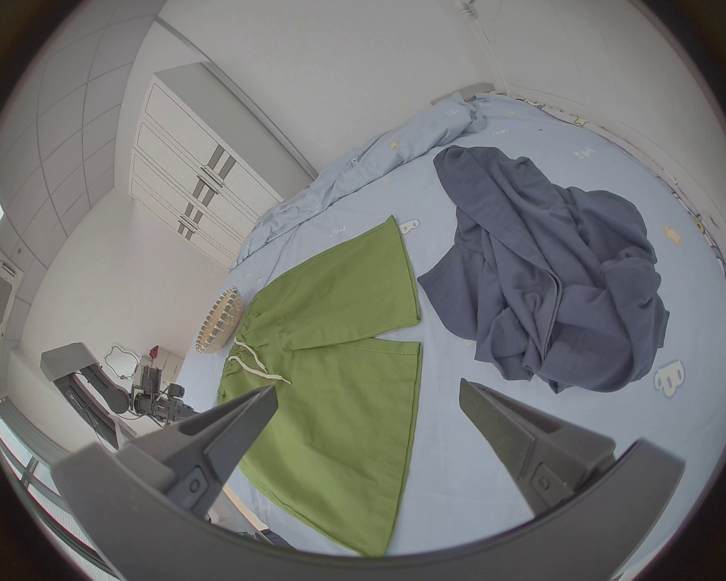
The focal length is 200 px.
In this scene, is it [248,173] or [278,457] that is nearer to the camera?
[278,457]

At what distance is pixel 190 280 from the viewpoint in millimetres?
2018

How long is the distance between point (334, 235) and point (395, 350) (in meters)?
0.391

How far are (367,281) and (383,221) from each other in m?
0.170

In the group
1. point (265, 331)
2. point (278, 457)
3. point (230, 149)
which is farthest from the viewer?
point (230, 149)

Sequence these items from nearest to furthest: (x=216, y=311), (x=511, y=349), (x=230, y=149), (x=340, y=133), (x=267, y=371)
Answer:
1. (x=511, y=349)
2. (x=267, y=371)
3. (x=216, y=311)
4. (x=230, y=149)
5. (x=340, y=133)

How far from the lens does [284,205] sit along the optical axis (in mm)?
985

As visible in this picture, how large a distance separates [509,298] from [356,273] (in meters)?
0.264

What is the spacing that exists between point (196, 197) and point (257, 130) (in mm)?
811

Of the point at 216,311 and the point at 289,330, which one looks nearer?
the point at 289,330

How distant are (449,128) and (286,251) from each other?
68.8cm

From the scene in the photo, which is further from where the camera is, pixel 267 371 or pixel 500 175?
pixel 267 371

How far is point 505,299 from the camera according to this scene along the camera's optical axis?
0.179 meters

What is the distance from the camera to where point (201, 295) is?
218.4cm

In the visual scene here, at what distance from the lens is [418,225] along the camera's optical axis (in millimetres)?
360

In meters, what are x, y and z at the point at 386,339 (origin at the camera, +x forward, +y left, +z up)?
(0.262, -0.032, -0.066)

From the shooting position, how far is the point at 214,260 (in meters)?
2.144

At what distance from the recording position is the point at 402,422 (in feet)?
0.621

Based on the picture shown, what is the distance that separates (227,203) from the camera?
141.0 centimetres

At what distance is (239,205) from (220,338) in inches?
55.00

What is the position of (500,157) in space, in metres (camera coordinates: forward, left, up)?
(0.276, -0.256, 0.247)

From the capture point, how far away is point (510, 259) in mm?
199

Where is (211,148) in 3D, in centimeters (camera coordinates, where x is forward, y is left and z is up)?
(99.3, 108.3, 101.2)
